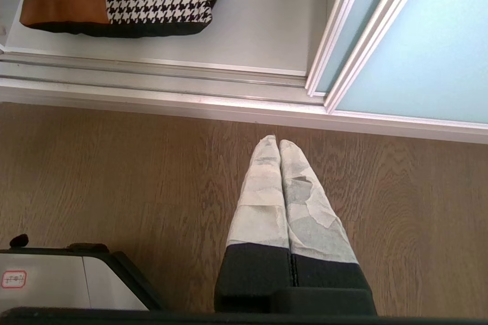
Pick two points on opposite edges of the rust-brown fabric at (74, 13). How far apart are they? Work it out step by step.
Real size ≈ 17.4 cm
Edge pixels: (21, 13), (106, 13)
Apparent size = 106 - 21 = 85 px
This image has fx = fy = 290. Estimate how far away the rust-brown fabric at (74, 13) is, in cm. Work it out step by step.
Depth = focal length · real size / apparent size = 290 · 17.4 / 85 = 59.4 cm
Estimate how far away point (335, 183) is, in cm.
68.8
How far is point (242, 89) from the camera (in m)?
0.67
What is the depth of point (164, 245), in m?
0.65
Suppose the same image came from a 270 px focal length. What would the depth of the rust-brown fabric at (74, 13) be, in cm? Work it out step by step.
Depth = focal length · real size / apparent size = 270 · 17.4 / 85 = 55.3 cm
